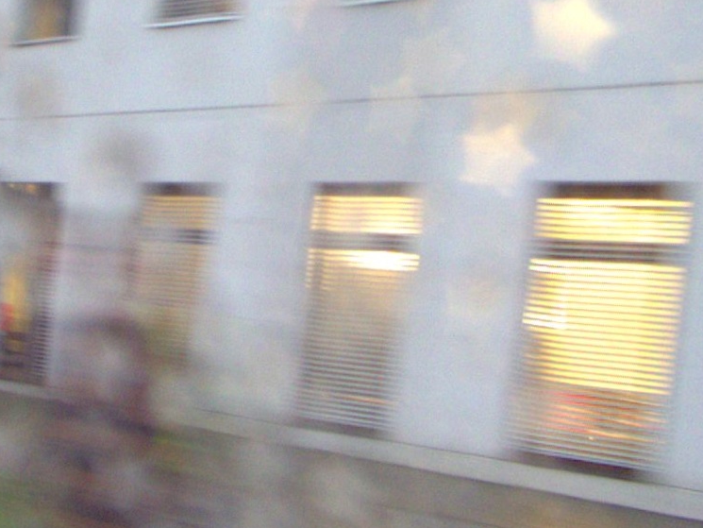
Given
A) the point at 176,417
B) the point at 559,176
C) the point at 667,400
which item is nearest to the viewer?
the point at 176,417

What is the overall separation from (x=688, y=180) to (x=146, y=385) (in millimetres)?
8884

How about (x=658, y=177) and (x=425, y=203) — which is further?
(x=425, y=203)

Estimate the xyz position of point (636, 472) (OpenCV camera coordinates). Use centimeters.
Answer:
(286, 209, 1039)

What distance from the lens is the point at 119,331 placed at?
8.18 ft

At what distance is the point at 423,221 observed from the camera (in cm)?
1128

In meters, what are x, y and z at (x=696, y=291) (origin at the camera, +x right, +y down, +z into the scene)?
(3.29, 0.30, 10.21)

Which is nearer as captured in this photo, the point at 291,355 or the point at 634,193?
the point at 634,193

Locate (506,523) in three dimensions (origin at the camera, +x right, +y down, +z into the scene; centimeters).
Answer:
(126, 211, 819)

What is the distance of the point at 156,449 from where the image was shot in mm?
2440

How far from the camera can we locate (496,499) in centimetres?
946

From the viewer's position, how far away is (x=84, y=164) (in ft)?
43.6

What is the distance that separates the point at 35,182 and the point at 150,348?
12.0 metres

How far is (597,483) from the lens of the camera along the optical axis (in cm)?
1025

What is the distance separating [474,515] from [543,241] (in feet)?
11.8

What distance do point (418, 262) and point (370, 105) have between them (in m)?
8.95

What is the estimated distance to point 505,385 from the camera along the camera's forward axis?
1072 centimetres

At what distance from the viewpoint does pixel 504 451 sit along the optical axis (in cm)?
1062

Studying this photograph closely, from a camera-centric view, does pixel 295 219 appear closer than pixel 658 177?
No

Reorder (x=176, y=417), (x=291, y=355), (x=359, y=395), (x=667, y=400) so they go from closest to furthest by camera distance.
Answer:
(x=359, y=395), (x=176, y=417), (x=667, y=400), (x=291, y=355)

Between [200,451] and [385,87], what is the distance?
988 mm

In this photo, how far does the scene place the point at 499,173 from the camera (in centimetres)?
1108

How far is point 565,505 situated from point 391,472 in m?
1.76
